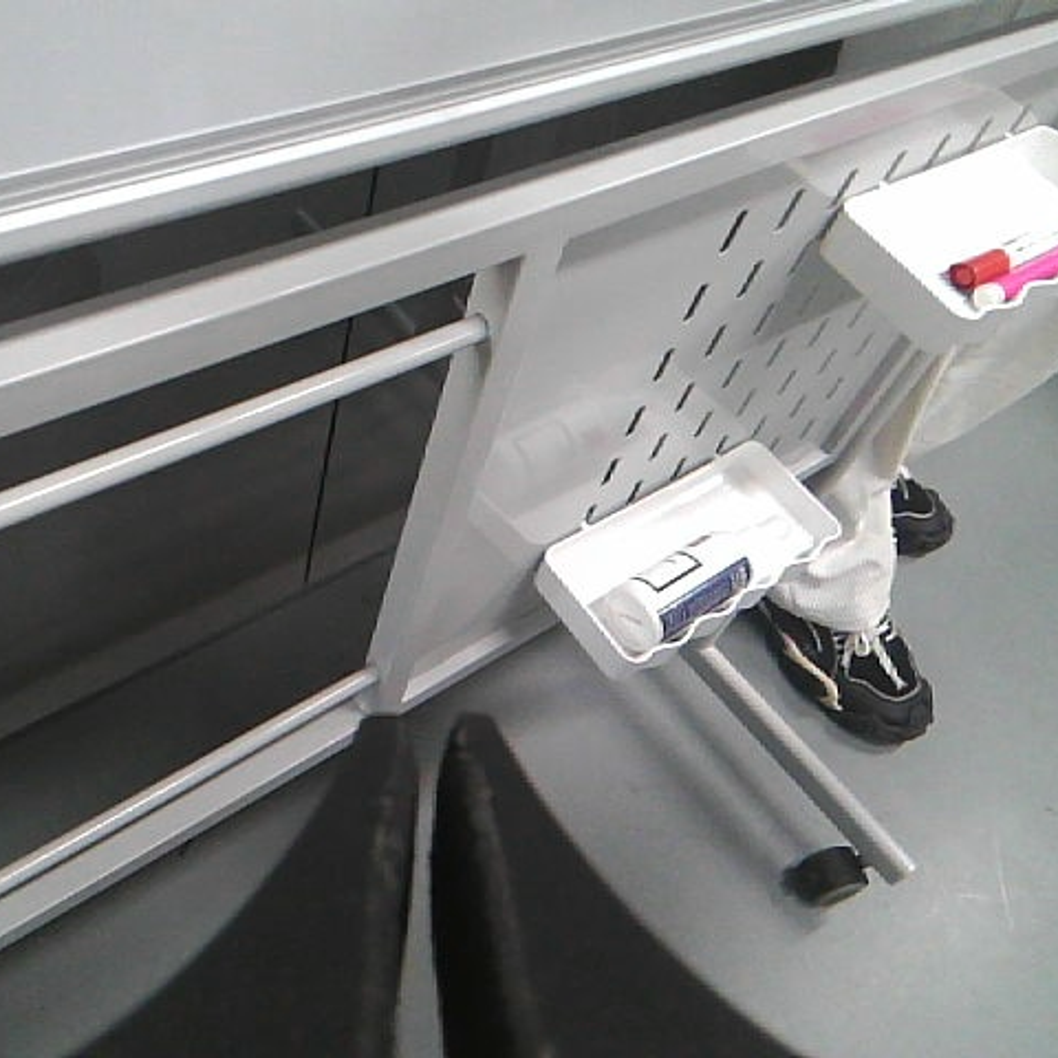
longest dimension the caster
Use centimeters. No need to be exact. 8
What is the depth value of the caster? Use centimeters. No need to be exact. 105
